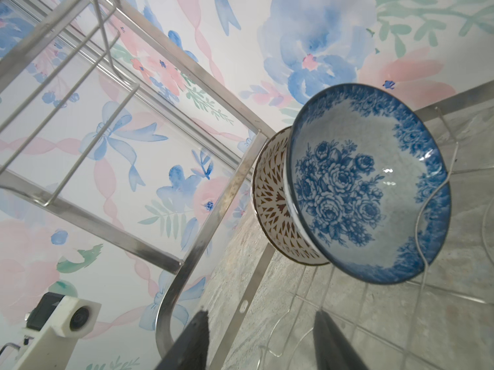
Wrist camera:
1. If you stood in front of the camera, facing it, which way, right or left, would you turn your head to look straight at the blue floral bowl @ x=364, y=169?
left
2. Suppose the dish rack @ x=54, y=19 gets nudged to the right in the picture; would it end up more centred?
yes
